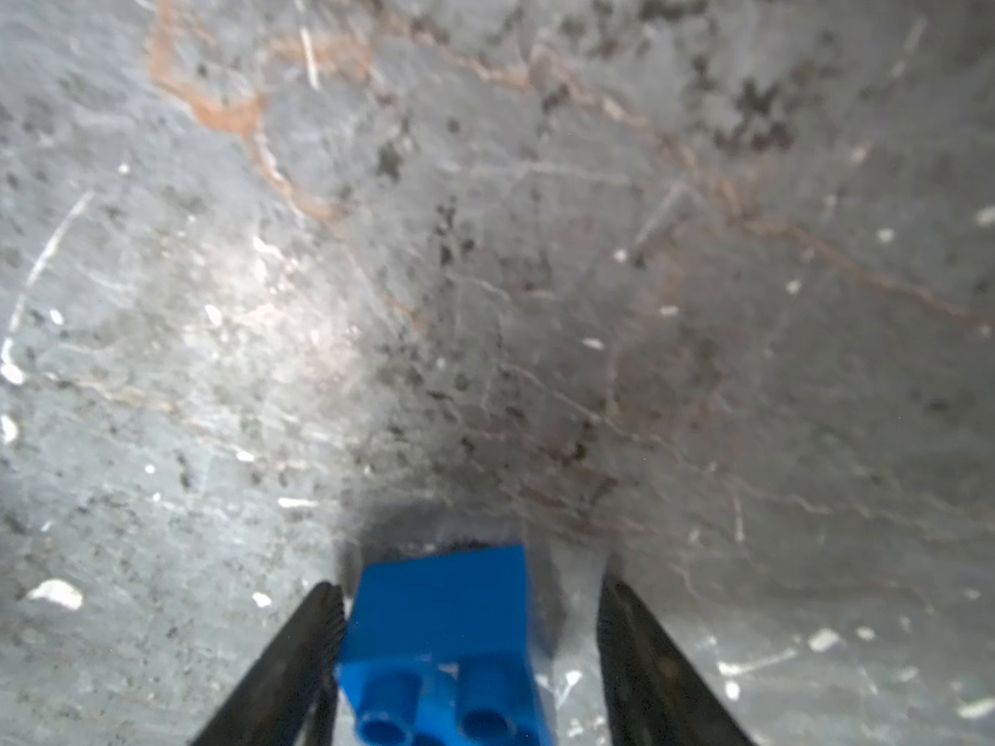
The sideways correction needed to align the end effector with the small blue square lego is 0.7cm left.
